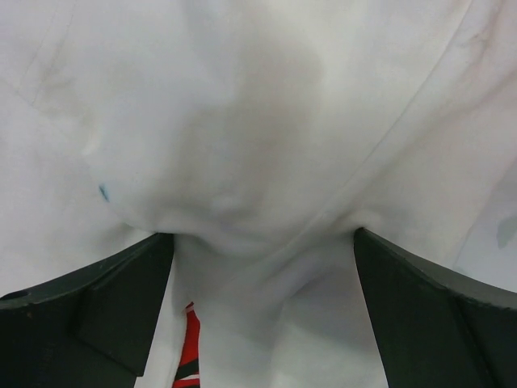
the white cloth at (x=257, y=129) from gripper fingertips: 0.05 m
